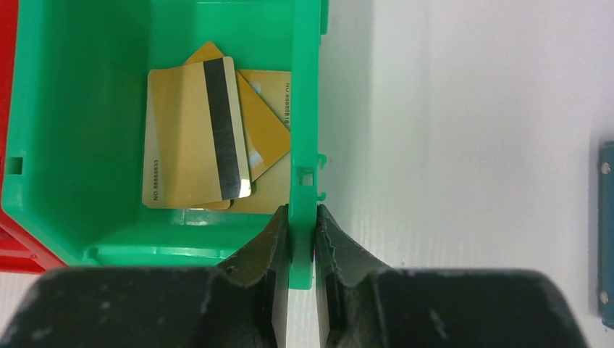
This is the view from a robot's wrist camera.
sensor-to-green bin at (307,87) distance (cm): 12
distance from camera to point (376,183) (cm): 19
range delta point (128,180) minus point (80,56) (cm): 3
point (447,29) depth from viewpoint (cm): 20
